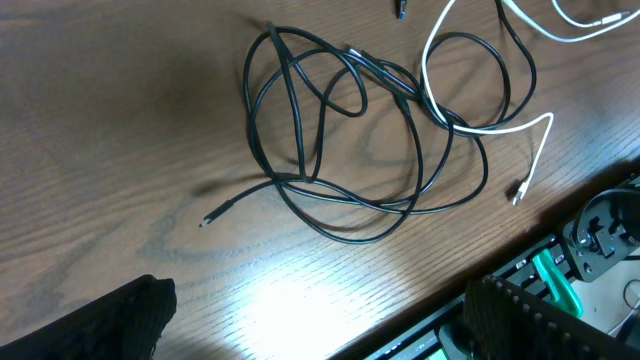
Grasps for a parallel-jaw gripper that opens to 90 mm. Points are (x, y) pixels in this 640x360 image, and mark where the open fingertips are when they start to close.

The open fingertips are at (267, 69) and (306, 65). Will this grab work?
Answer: No

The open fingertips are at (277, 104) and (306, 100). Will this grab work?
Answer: Yes

